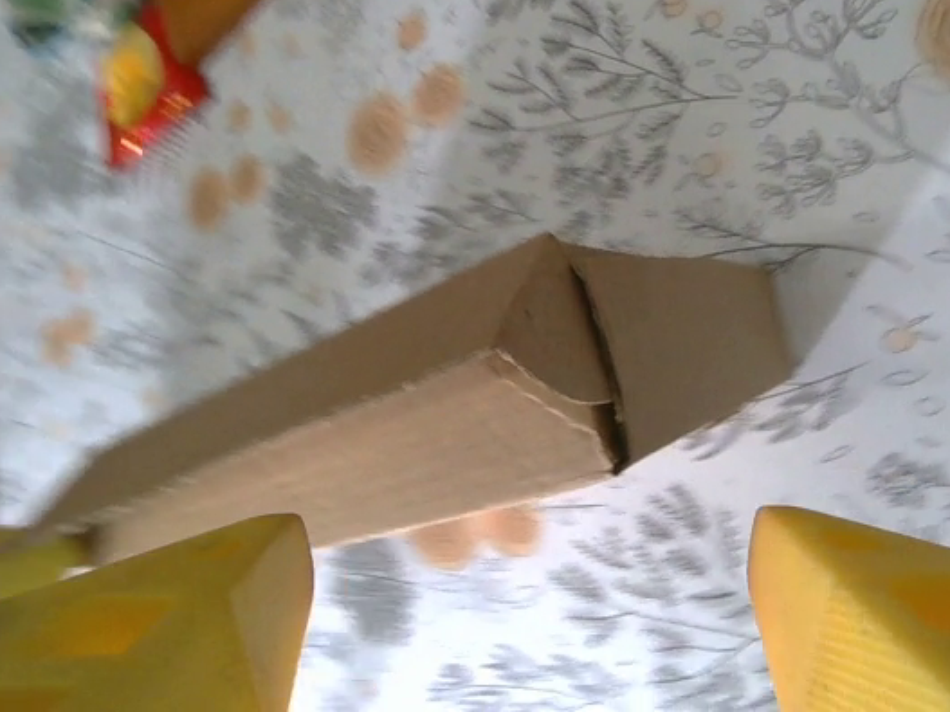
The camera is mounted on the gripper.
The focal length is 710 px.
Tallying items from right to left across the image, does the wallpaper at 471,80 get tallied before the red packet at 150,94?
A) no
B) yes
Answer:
B)
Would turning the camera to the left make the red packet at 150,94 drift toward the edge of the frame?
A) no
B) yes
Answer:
A)
